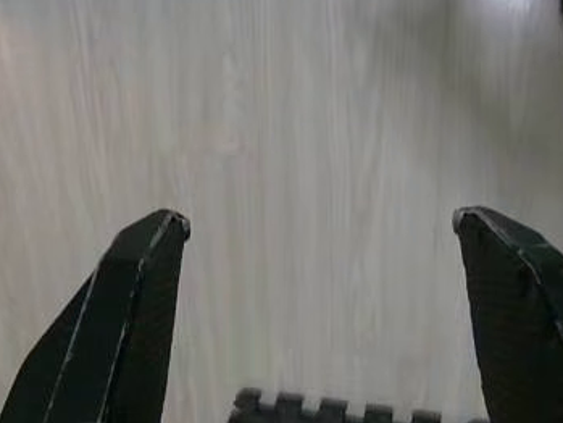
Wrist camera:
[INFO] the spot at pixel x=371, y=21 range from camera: 25in
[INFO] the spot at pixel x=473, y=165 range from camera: 26in
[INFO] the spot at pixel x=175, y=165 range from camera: 29in
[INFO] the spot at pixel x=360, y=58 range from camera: 26in
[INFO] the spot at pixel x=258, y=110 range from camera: 28in
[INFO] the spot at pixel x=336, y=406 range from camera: 32in
